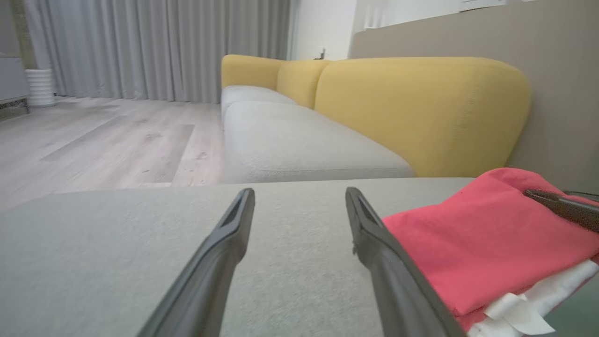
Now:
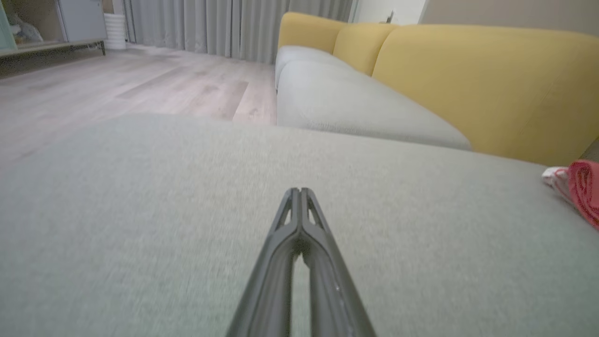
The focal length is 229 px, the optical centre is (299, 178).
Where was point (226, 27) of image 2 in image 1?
[166, 72]
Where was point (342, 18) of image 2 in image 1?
[281, 55]
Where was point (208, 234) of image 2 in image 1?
out of view
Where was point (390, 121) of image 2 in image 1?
[333, 157]
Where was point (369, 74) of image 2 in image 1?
[312, 107]
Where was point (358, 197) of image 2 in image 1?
[296, 273]
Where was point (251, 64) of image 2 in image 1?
[196, 105]
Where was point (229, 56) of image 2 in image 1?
[172, 100]
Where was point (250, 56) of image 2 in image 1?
[194, 98]
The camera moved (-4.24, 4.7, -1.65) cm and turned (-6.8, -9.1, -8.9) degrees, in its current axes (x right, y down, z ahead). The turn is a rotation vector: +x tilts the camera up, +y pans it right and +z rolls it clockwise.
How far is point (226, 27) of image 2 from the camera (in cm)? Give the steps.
Same point in image 1: (166, 72)
Lens distortion: small
Corrected for the turn = (166, 72) rotated by (6.8, 9.1, 8.9) degrees = (223, 29)
Disparity in x = 223 − 226 = -3 px, too small to triangulate
Depth ≈ 306.4 cm
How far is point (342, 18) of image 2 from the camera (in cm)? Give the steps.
Same point in image 1: (281, 55)
Lens distortion: small
Corrected for the turn = (281, 55) rotated by (6.8, 9.1, 8.9) degrees = (341, 18)
Disparity in x = 341 − 342 = -1 px, too small to triangulate
Depth ≈ 315.6 cm
